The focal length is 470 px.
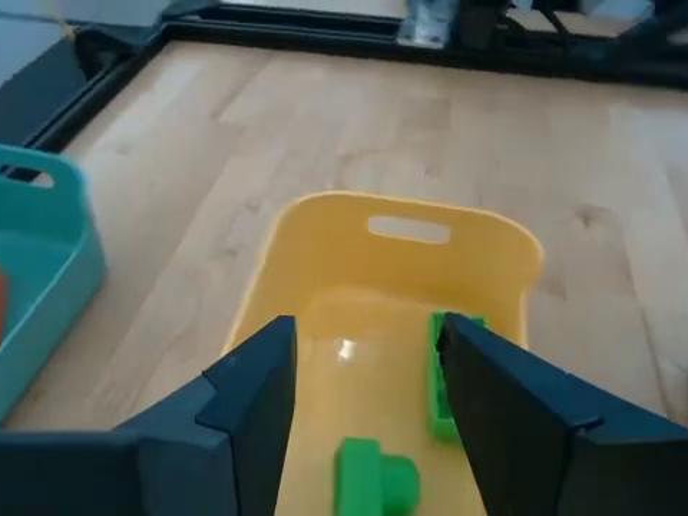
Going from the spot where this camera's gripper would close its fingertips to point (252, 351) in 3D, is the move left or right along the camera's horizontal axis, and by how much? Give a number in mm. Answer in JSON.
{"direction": "left", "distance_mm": 23}

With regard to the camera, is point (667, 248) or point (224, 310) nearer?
point (224, 310)

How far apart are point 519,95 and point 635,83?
0.13 metres

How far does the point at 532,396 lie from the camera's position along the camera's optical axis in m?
0.07

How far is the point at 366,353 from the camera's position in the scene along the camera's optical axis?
0.941 ft

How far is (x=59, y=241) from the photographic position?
333mm

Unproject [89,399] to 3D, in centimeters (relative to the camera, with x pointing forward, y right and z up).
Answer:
(26.5, -15.0, -8.3)

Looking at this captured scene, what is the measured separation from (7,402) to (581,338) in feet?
1.12

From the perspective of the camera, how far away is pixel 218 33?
1.811ft

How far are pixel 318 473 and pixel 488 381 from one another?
0.612 ft

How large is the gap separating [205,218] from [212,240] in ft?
0.08

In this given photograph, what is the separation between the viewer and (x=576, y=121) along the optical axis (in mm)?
460

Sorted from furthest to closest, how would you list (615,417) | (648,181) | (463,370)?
(648,181), (463,370), (615,417)

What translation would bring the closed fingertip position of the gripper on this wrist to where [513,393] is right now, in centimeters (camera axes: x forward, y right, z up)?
(-3.6, 2.1, -0.1)

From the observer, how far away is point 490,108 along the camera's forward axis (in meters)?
0.47

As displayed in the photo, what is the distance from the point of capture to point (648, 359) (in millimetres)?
291

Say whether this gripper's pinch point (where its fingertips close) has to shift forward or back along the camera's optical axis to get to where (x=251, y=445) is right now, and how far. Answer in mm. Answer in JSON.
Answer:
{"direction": "back", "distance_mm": 41}

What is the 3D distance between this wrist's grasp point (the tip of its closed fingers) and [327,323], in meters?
0.19

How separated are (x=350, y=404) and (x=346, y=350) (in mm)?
35

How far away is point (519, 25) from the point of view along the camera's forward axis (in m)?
0.53

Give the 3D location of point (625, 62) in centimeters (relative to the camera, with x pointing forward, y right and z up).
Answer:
(50.0, 29.8, 20.7)

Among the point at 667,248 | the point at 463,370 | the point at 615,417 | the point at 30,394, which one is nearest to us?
the point at 615,417

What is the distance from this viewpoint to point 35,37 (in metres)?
2.39

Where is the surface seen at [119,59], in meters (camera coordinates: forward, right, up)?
(0.499, -0.247, 0.218)

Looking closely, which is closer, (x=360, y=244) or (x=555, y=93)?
(x=360, y=244)

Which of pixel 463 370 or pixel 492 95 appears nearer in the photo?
pixel 463 370

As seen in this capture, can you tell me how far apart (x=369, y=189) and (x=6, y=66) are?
2611 millimetres
